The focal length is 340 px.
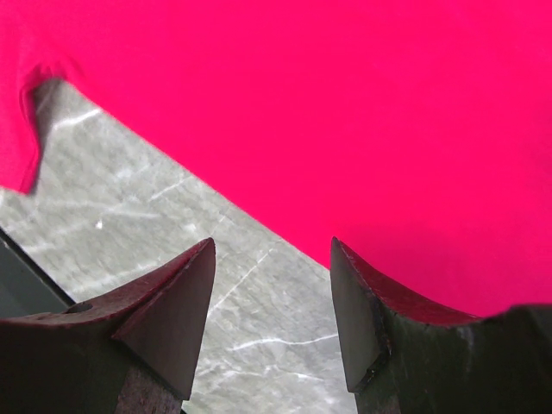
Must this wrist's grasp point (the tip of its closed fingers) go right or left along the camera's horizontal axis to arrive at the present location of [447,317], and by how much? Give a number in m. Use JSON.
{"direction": "right", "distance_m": 0.038}

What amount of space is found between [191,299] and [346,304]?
51 mm

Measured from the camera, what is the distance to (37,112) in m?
0.261

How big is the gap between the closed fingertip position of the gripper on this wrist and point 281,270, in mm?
114

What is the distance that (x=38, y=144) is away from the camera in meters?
0.266

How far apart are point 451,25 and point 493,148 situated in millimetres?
82

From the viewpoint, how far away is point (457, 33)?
0.681ft

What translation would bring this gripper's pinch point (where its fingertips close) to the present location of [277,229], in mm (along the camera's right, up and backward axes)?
(1, 0, -101)

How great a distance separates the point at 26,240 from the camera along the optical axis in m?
0.287

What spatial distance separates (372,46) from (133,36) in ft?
0.539

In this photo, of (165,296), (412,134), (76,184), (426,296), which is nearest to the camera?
(165,296)

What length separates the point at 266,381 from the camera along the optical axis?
282mm

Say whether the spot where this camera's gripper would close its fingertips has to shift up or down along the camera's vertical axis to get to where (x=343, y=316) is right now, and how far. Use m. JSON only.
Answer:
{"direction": "down", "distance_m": 0.019}

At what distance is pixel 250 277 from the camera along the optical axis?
264 millimetres

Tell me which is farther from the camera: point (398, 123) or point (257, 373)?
point (257, 373)

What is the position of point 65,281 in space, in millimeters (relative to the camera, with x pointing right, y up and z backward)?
(-188, -66, -290)

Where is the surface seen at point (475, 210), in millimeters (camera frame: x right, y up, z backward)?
(130, -3, -226)

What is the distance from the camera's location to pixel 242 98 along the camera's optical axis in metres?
0.235

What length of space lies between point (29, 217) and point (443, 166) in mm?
327

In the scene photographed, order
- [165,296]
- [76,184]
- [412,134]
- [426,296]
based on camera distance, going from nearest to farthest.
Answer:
[165,296] < [412,134] < [426,296] < [76,184]

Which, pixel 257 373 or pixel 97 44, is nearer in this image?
pixel 97 44

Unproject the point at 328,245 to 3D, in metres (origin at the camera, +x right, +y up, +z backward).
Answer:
(0.033, -0.029, -0.247)

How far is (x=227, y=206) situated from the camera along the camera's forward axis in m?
0.255

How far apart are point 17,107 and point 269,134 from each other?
0.198 m

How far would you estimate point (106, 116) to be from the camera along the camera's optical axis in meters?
0.254

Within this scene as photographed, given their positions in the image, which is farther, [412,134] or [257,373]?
[257,373]

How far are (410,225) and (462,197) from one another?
0.127 ft
